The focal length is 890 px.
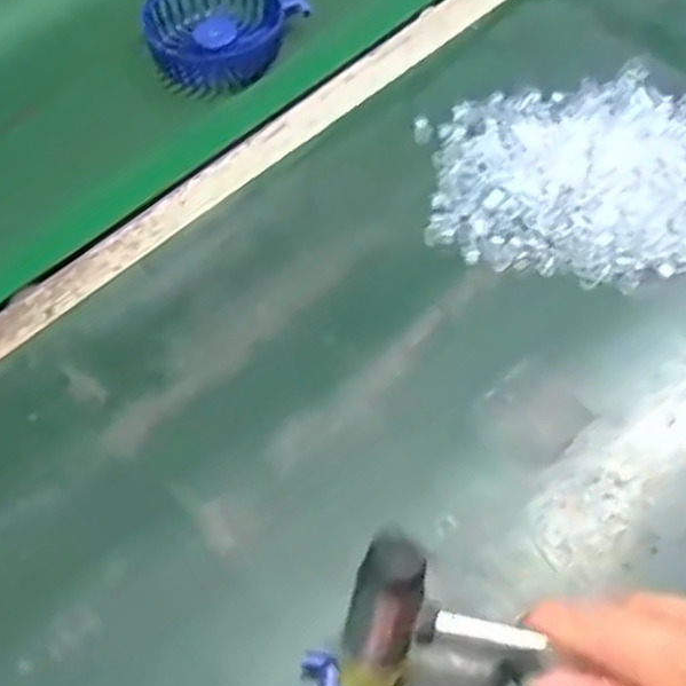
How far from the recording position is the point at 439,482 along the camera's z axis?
40.0cm

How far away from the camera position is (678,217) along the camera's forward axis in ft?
1.540

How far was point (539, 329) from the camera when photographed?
439 millimetres

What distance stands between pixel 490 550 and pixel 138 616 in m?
0.150

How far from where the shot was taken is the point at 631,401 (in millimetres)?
422

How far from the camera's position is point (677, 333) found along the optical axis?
17.35 inches

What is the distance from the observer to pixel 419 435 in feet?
1.345

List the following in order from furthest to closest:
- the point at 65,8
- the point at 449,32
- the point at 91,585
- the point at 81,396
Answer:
the point at 65,8, the point at 449,32, the point at 81,396, the point at 91,585

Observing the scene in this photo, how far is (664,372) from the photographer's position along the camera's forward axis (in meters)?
0.430

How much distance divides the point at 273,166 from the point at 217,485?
0.193 m

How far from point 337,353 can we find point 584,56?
0.271 metres

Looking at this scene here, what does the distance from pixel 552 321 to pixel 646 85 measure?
0.567 ft

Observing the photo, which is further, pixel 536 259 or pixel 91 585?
pixel 536 259

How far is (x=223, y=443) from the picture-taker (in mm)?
409

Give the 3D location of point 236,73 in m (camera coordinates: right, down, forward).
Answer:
(-0.066, -0.166, 0.538)

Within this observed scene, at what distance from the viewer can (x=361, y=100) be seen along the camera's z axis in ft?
1.735

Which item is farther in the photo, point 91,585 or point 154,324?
point 154,324

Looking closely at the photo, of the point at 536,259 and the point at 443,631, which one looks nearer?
the point at 443,631

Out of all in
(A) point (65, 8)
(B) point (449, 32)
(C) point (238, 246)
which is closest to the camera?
(C) point (238, 246)

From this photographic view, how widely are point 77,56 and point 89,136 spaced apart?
7.6 cm

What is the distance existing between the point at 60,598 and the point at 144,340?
12.8cm

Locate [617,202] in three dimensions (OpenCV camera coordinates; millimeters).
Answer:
(143, -74, 469)

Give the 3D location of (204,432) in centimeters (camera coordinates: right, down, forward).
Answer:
(-6.4, 4.1, 41.2)
